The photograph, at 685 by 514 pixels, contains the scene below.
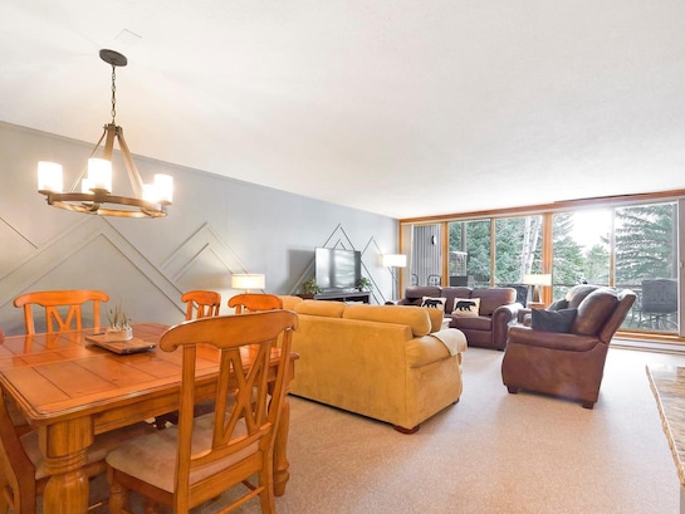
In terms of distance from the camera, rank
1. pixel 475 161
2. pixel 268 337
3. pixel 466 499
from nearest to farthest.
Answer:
1. pixel 268 337
2. pixel 466 499
3. pixel 475 161

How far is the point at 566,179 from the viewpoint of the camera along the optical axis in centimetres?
467

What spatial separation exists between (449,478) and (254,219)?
4177 mm

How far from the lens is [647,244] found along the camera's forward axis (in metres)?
5.57

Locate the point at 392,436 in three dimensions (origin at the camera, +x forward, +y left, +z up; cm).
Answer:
(251, -36, -127)

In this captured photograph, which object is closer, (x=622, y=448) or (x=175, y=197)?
(x=622, y=448)

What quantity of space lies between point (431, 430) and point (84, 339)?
2.38m

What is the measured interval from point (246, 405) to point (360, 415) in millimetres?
1750

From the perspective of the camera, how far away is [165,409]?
143 cm

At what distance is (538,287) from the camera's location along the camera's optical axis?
6.57m

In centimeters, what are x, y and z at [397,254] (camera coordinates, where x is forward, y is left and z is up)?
(829, -130, 5)

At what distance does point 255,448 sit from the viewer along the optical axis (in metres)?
1.51

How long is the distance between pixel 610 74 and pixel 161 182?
295 cm

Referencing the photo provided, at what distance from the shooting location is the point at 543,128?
10.1 ft

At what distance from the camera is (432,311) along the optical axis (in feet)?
9.22

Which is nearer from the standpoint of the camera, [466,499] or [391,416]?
[466,499]

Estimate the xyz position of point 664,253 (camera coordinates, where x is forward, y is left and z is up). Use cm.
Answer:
(543, -509, 6)

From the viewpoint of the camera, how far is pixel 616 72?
7.19 feet

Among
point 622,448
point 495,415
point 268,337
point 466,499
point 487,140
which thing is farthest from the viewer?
point 487,140

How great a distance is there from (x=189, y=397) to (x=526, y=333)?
3113 mm

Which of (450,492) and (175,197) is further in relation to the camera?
(175,197)

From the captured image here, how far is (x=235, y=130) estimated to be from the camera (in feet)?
10.9

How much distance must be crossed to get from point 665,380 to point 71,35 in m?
3.05
